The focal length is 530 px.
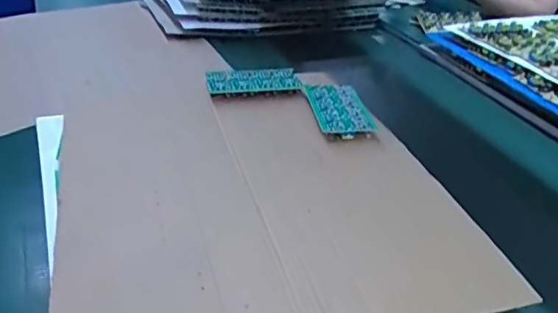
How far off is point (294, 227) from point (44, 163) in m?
0.370

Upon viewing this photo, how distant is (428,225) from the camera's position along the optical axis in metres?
0.874

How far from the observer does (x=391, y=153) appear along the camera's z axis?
2.494 ft

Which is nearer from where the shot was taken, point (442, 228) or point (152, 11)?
point (442, 228)

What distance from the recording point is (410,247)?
89.3cm

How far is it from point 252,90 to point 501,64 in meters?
0.505

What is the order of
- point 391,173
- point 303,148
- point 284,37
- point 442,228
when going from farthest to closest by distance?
1. point 284,37
2. point 442,228
3. point 391,173
4. point 303,148

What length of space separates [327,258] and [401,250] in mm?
129

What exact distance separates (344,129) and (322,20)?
2.160 ft

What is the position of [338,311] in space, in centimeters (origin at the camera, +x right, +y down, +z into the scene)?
(10.4, 27.2, 93.5)

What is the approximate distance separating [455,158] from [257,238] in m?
0.365

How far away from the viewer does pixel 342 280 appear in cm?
90.6

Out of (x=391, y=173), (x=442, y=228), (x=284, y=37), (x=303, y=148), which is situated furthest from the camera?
(x=284, y=37)

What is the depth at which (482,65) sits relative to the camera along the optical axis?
102.6 cm

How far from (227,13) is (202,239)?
679 mm

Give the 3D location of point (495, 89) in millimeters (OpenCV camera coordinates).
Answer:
(387, -121, 952)

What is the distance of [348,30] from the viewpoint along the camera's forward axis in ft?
4.274

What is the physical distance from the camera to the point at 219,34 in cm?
119.8

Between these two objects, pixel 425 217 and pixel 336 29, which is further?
pixel 336 29

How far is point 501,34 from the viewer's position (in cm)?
109.0

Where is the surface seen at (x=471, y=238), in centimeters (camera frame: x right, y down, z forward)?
(32.2, 13.7, 89.0)

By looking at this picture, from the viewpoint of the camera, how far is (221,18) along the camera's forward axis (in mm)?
1269

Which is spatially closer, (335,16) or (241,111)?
(241,111)
